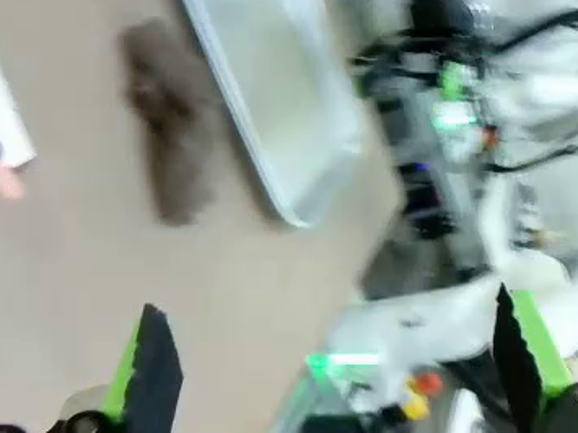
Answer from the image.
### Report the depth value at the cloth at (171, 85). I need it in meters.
around 0.532 m

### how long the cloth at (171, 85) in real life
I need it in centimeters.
around 18.8 cm

